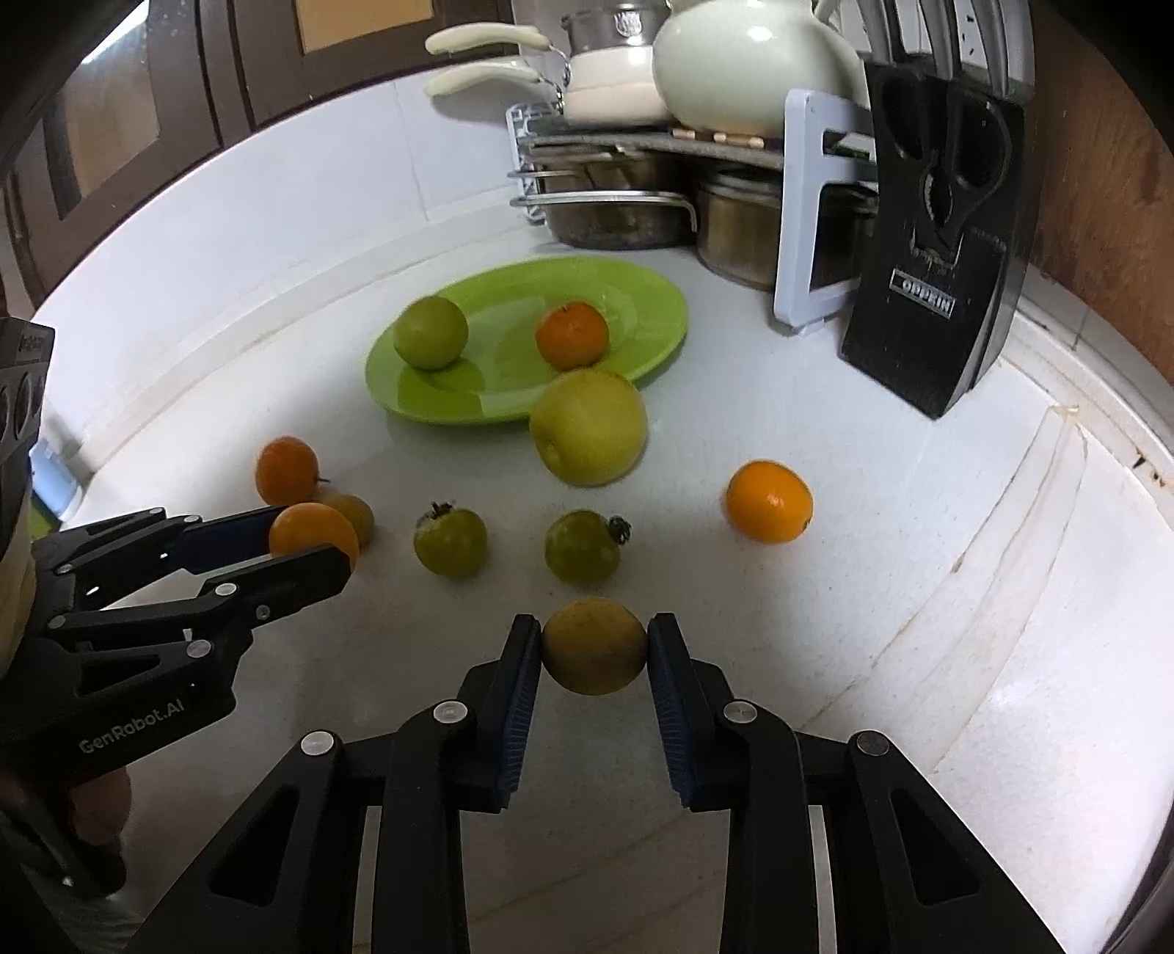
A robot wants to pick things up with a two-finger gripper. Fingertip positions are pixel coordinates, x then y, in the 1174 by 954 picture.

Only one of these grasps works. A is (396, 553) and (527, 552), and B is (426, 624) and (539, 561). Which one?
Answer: A

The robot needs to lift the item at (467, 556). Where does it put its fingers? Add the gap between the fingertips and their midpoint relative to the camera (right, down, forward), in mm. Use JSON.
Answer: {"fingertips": [[406, 585], [509, 522]], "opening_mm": 52, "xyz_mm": [-57, 21, 183]}

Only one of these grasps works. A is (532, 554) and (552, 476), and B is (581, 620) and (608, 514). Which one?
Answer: B

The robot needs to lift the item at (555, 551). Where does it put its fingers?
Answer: [[533, 620], [648, 514]]

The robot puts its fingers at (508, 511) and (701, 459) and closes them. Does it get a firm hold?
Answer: No

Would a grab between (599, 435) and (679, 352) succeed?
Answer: No

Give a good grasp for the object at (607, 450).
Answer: [[499, 462], [674, 416]]

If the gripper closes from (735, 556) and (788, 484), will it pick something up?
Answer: Yes

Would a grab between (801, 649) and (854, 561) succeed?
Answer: No

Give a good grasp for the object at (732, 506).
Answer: [[700, 517], [825, 518]]

